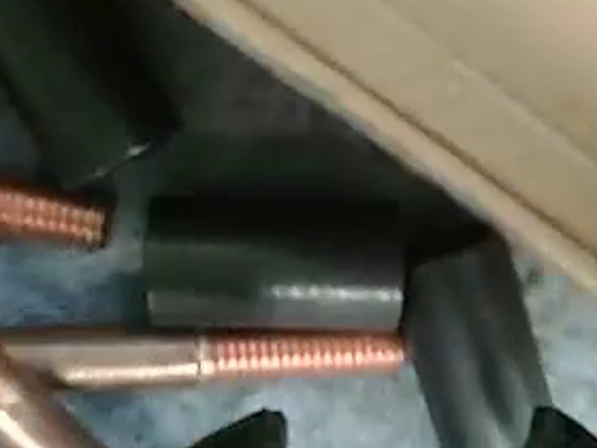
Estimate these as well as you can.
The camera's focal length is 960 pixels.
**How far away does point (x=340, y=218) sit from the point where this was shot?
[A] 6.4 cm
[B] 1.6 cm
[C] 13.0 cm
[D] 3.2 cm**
C

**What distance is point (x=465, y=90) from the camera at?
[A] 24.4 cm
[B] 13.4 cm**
B

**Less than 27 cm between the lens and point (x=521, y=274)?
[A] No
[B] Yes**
B

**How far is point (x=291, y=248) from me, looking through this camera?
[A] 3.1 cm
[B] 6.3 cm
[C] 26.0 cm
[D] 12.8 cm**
D

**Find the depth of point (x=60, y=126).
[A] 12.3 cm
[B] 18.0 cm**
A

